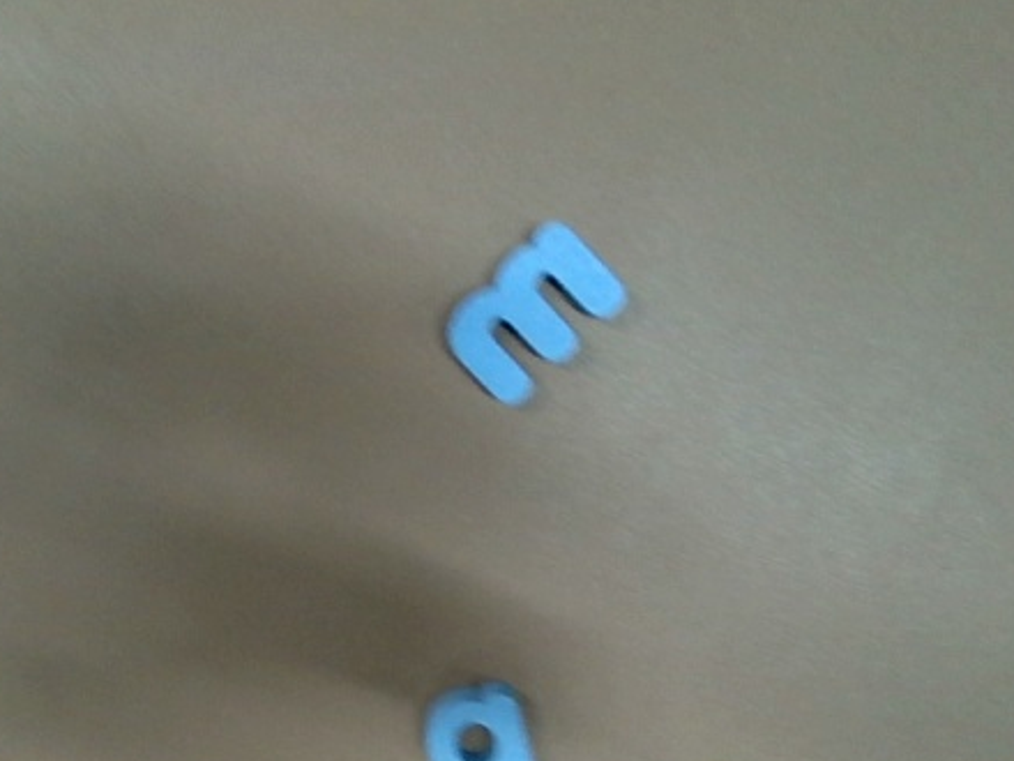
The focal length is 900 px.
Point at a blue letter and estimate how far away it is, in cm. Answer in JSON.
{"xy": [558, 259], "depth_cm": 19.4}
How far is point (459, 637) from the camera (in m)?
0.217
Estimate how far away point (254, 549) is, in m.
0.218
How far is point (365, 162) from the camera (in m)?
0.200
